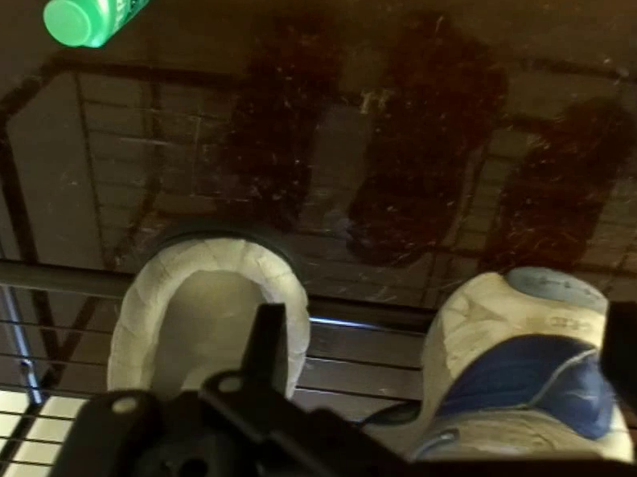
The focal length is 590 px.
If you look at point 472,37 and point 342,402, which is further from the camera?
point 342,402

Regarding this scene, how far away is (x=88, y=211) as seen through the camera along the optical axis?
1.574ft

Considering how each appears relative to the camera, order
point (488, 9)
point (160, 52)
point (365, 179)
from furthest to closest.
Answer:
1. point (365, 179)
2. point (160, 52)
3. point (488, 9)

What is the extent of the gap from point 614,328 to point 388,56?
0.885ft

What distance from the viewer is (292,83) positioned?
39.7cm

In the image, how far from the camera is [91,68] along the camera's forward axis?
1.325ft

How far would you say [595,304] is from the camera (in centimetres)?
26.8

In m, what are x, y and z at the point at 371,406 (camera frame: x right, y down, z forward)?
(0.056, 0.175, 0.606)

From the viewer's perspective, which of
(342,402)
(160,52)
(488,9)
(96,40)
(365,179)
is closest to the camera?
(96,40)

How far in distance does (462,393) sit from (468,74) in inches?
8.39

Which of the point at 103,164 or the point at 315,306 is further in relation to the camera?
the point at 103,164

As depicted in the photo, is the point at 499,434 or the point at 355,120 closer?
the point at 499,434

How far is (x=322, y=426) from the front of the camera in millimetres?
93

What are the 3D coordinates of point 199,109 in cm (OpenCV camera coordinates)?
(-8.3, -9.0, 41.5)

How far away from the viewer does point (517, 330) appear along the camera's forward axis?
0.261 metres

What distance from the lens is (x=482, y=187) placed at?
0.433 meters

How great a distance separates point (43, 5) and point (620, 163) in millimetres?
397

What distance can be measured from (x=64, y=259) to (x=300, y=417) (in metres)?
0.472

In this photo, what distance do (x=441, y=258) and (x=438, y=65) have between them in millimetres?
162

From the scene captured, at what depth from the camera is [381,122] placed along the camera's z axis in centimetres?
40.8

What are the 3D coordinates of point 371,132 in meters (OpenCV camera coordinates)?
(0.037, -0.074, 0.414)

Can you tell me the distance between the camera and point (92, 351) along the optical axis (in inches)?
23.06

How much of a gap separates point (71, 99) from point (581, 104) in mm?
348
